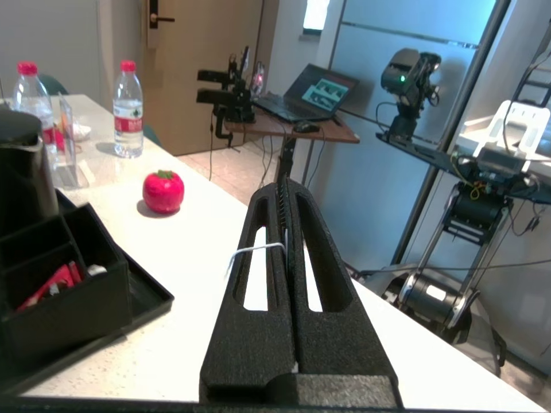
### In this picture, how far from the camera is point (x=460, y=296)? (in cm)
115

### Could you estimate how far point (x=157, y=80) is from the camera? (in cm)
264

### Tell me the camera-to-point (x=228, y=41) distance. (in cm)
290

